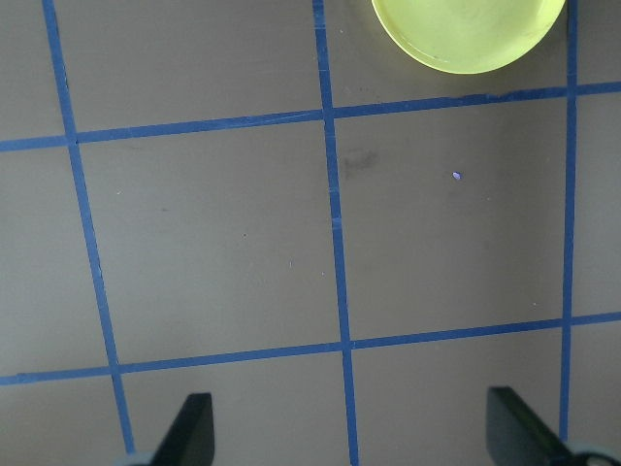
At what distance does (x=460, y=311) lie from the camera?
47.3cm

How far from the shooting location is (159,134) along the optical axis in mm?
424

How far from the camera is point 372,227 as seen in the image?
451 millimetres

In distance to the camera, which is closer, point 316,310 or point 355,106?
point 355,106

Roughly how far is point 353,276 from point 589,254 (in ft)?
0.81

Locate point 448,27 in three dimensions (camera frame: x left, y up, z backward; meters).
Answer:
(-0.123, 0.188, -0.412)

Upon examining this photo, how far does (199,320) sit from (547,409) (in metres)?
0.40

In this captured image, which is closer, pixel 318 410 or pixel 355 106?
pixel 355 106

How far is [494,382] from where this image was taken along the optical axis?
492 millimetres

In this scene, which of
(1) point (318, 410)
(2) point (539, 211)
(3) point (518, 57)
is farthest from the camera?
(1) point (318, 410)

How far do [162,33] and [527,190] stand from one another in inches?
14.96

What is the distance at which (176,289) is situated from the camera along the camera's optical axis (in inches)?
17.95

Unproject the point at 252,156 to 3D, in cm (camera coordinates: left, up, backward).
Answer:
(5.9, 7.3, -43.2)

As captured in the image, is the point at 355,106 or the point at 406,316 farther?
the point at 406,316

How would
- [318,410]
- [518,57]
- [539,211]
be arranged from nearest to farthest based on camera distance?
[518,57] < [539,211] < [318,410]

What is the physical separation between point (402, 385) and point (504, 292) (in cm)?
14.8

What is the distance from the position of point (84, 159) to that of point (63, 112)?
0.05 metres

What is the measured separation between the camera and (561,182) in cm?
44.9

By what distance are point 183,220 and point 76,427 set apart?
0.26 m

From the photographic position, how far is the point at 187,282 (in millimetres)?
455

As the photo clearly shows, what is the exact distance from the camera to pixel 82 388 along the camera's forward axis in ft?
1.56

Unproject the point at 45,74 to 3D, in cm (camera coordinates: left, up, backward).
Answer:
(24.6, 14.5, -40.9)

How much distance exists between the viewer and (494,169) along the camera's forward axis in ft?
1.46
